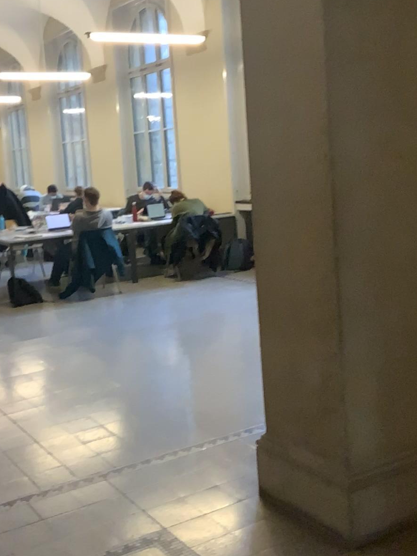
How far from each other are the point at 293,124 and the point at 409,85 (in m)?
0.48

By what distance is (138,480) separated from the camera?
3.63 m

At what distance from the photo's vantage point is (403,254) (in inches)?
121

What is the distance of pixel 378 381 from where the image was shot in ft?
10.1

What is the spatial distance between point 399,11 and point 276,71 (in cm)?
53

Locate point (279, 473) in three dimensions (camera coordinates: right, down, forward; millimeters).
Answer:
(303, 836, 3351)

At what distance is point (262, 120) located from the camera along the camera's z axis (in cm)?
311

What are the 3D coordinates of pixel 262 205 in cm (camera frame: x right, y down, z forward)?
(23, -31, 324)

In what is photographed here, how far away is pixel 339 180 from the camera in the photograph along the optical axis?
289 cm

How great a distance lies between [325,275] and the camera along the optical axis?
308 centimetres

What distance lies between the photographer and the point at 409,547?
2.99 m

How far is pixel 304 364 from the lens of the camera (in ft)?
10.6

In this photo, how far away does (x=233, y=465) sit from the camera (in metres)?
3.75

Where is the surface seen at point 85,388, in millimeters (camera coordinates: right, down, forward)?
(-810, 724, 4999)
